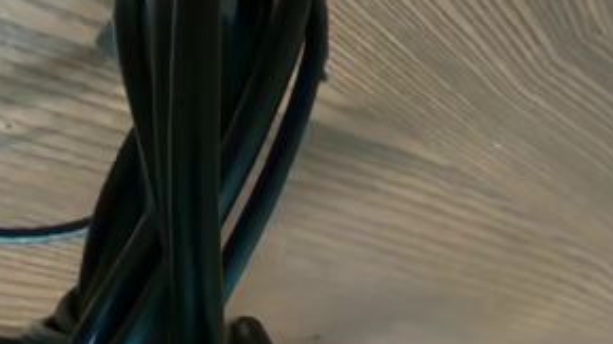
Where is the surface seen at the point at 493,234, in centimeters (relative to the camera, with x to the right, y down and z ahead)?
(11.0, 3.6, 43.5)

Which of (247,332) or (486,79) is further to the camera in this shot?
(486,79)

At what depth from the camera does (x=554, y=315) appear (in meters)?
0.588

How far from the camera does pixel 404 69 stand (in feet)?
0.938

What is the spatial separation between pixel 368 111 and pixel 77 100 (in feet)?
0.407

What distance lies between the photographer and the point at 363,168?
1.088ft

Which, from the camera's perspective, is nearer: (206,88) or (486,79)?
(206,88)

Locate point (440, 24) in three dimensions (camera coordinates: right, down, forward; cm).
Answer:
(5.1, -5.8, 27.3)

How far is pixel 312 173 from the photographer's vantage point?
321mm

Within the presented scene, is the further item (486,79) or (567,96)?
(567,96)

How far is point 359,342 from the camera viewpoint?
1.630ft

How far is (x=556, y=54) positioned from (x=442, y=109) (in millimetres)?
55

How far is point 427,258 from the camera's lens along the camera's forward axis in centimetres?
42.9

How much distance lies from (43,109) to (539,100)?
0.229 meters

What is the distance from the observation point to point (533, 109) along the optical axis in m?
0.343

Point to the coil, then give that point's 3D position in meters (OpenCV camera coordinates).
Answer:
(202, 81), at (-0.012, -0.011, 0.080)

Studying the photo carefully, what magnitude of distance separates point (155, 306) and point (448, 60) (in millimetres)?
218

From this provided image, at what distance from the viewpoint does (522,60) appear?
310mm
